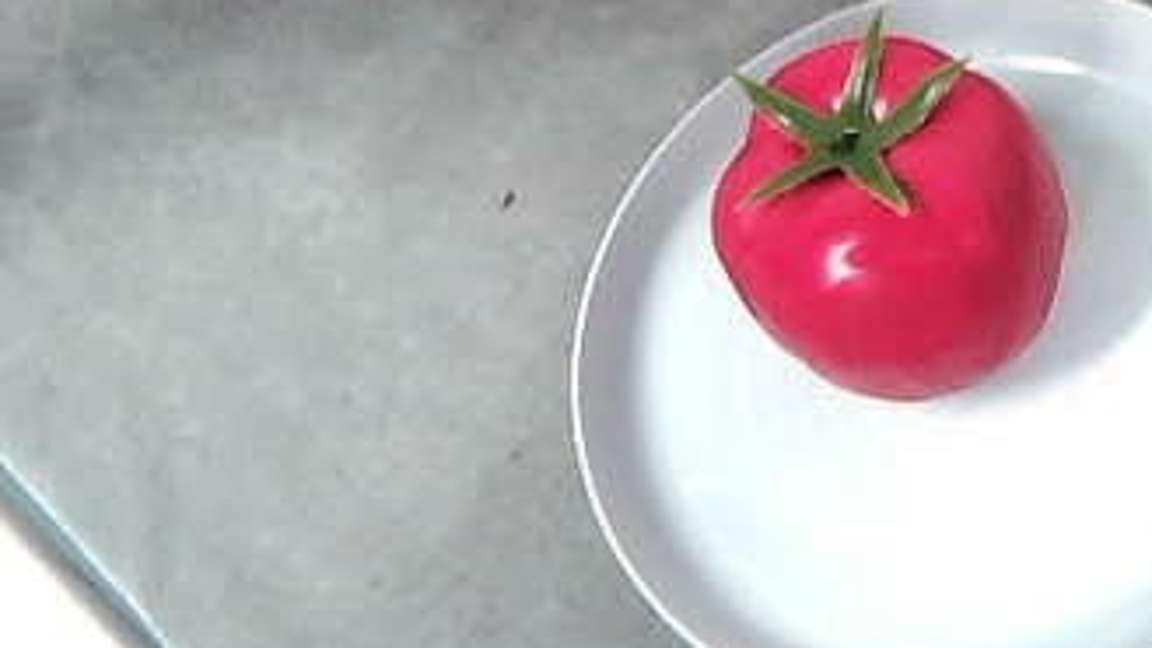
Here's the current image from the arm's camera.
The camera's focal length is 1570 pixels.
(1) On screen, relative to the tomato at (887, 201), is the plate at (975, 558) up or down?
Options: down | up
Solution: down
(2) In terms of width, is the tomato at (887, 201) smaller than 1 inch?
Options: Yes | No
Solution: No
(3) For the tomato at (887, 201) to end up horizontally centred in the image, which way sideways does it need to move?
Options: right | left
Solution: left
